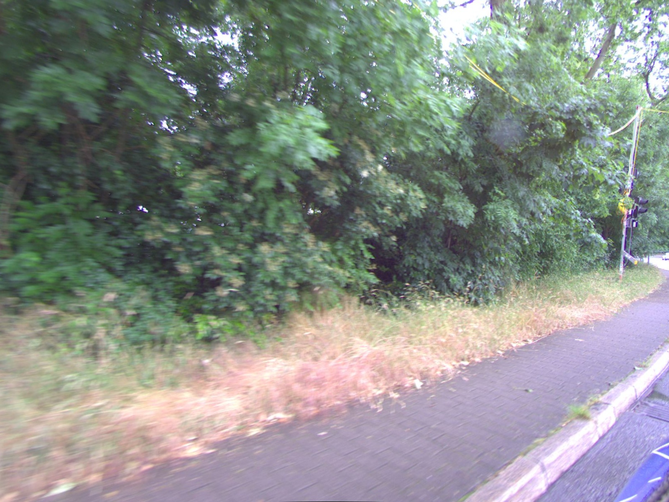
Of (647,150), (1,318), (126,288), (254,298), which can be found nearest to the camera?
(1,318)

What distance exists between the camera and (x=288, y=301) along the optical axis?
489 cm

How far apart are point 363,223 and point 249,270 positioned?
1.71m

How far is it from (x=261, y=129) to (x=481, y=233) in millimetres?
6135

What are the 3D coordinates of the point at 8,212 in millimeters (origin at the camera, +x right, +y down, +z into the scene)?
(-2946, -336, 3741)

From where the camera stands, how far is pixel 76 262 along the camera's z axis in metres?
3.89

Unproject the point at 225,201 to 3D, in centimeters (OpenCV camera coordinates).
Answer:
(-110, -49, 418)

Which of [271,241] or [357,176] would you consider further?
[357,176]

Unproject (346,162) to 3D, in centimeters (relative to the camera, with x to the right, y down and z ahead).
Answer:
(14, -92, 450)

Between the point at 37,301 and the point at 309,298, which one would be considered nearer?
the point at 37,301

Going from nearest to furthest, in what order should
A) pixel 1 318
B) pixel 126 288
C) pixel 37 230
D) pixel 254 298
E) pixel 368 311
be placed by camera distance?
1. pixel 1 318
2. pixel 37 230
3. pixel 126 288
4. pixel 254 298
5. pixel 368 311

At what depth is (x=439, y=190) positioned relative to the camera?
6.73 metres

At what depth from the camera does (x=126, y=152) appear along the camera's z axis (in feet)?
13.8

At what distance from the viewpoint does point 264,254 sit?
475cm

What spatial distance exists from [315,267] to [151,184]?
197 cm

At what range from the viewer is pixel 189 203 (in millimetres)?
4195

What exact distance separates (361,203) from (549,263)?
7848mm

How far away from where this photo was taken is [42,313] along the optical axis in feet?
11.8

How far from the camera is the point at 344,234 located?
5.64 metres

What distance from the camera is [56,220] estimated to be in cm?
386

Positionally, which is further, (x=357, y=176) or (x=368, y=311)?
(x=368, y=311)

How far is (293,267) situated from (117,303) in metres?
1.81

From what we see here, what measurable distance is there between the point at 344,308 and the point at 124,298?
3318 millimetres
